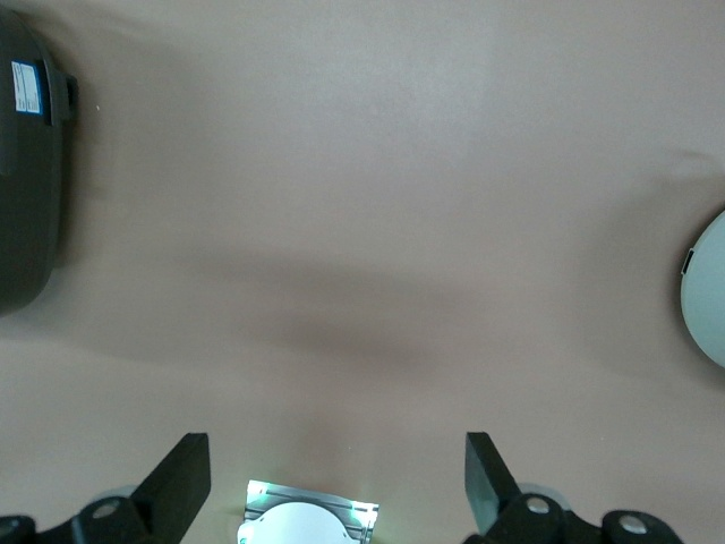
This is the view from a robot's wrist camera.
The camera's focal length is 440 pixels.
Question: What's the distance to pixel (232, 147) from the camera position?
Answer: The depth is 52.0 cm.

Question: What's the distance to pixel (491, 158) from the camera position?
Answer: The depth is 51.6 cm.

Question: What's the distance to pixel (499, 359) from the camera position?
Answer: The depth is 58.3 cm.

Question: What's the distance to pixel (73, 307) from the camera position?
Answer: The depth is 57.8 cm.

Question: What's the distance to pixel (91, 134) from the camera position?
Answer: The depth is 51.9 cm.

